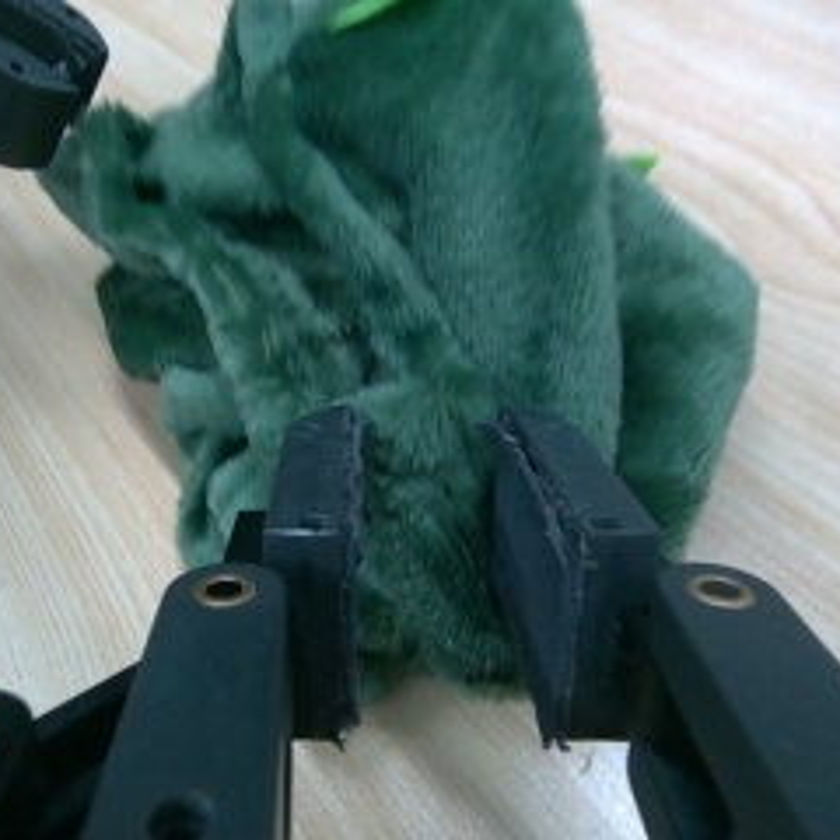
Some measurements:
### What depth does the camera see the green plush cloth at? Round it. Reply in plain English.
Measured from the camera, the green plush cloth is 13 centimeters away.

